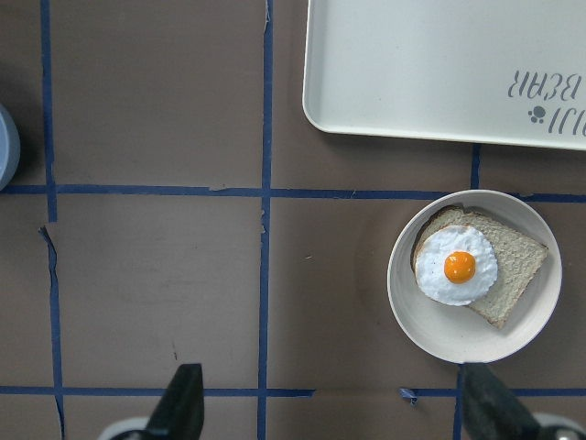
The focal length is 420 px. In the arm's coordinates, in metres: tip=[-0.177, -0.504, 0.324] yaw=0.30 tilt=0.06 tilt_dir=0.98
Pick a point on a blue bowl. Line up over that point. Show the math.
Blue bowl: at (9, 135)
Going straight down, the gripper lands at: (294, 250)
Error right in the picture: about -0.287 m
Error up in the picture: about 0.132 m
Picture right, in the arm's axes = (cos(yaw), sin(yaw)) = (cos(0.30), sin(0.30)) = (0.955, 0.296)
Picture up, in the arm's axes = (-sin(yaw), cos(yaw)) = (-0.296, 0.955)
Move = error right * picture right + error up * picture up = -0.287 * (0.955, 0.296) + 0.132 * (-0.296, 0.955) = (-0.313, 0.041) m
Goal = tip + move = (-0.177, -0.504) + (-0.313, 0.041) = (-0.490, -0.463) m
Length of the move = sqrt((-0.313)^2 + 0.041^2) = 0.316 m
Lined up to begin with (within 0.02 m)? 0.316 >= 0.02, so no
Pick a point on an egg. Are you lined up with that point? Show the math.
Egg: at (456, 268)
Going straight down, the gripper lands at: (294, 250)
Error right in the picture: about 0.175 m
Error up in the picture: about -0.020 m
Picture right, in the arm's axes = (cos(yaw), sin(yaw)) = (cos(0.30), sin(0.30)) = (0.955, 0.296)
Picture up, in the arm's axes = (-sin(yaw), cos(yaw)) = (-0.296, 0.955)
Move = error right * picture right + error up * picture up = 0.175 * (0.955, 0.296) + (-0.020) * (-0.296, 0.955) = (0.173, 0.033) m
Goal = tip + move = (-0.177, -0.504) + (0.173, 0.033) = (-0.004, -0.471) m
Length of the move = sqrt(0.173^2 + 0.033^2) = 0.176 m
Lined up (within 0.02 m)? 0.176 >= 0.02, so no
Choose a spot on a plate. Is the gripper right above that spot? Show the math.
Plate: at (452, 334)
Going straight down, the gripper lands at: (294, 250)
Error right in the picture: about 0.185 m
Error up in the picture: about -0.105 m
Picture right, in the arm's axes = (cos(yaw), sin(yaw)) = (cos(0.30), sin(0.30)) = (0.955, 0.296)
Picture up, in the arm's axes = (-sin(yaw), cos(yaw)) = (-0.296, 0.955)
Move = error right * picture right + error up * picture up = 0.185 * (0.955, 0.296) + (-0.105) * (-0.296, 0.955) = (0.208, -0.046) m
Goal = tip + move = (-0.177, -0.504) + (0.208, -0.046) = (0.031, -0.550) m
Length of the move = sqrt(0.208^2 + (-0.046)^2) = 0.213 m
Lined up (within 0.02 m)? 0.213 >= 0.02, so no
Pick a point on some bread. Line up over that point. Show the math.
Bread: at (519, 254)
Going straight down, the gripper lands at: (294, 250)
Error right in the picture: about 0.254 m
Error up in the picture: about -0.008 m
Picture right, in the arm's axes = (cos(yaw), sin(yaw)) = (cos(0.30), sin(0.30)) = (0.955, 0.296)
Picture up, in the arm's axes = (-sin(yaw), cos(yaw)) = (-0.296, 0.955)
Move = error right * picture right + error up * picture up = 0.254 * (0.955, 0.296) + (-0.008) * (-0.296, 0.955) = (0.245, 0.068) m
Goal = tip + move = (-0.177, -0.504) + (0.245, 0.068) = (0.068, -0.436) m
Length of the move = sqrt(0.245^2 + 0.068^2) = 0.254 m
Lined up to begin with (within 0.02 m)? 0.254 >= 0.02, so no
